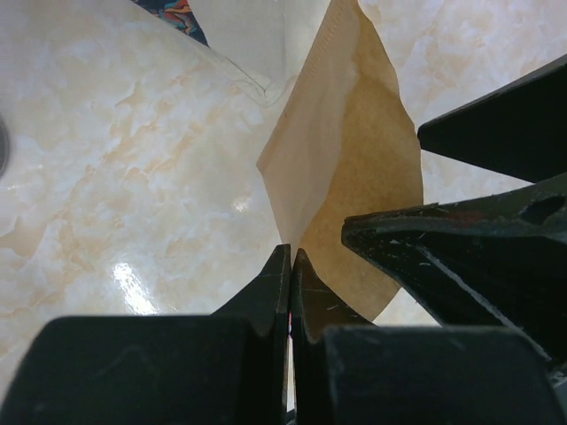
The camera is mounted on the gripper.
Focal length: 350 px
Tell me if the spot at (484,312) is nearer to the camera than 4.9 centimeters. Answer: Nope
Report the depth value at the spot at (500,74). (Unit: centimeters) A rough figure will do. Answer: Approximately 31 centimeters
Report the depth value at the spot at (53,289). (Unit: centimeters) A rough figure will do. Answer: Approximately 29 centimeters
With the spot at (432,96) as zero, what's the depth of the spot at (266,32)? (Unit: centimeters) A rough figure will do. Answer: Approximately -10 centimeters
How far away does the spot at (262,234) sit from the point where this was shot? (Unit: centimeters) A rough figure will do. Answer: Approximately 30 centimeters
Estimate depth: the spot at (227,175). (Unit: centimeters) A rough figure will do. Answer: Approximately 29 centimeters
